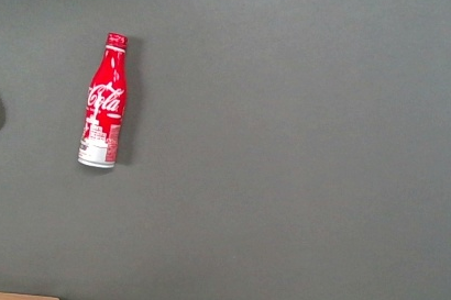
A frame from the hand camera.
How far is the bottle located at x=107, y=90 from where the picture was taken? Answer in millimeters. 591 millimeters
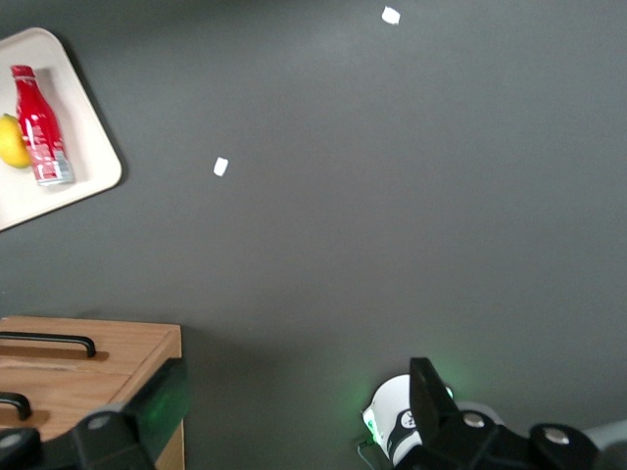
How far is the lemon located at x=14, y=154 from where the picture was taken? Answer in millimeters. 599 millimeters
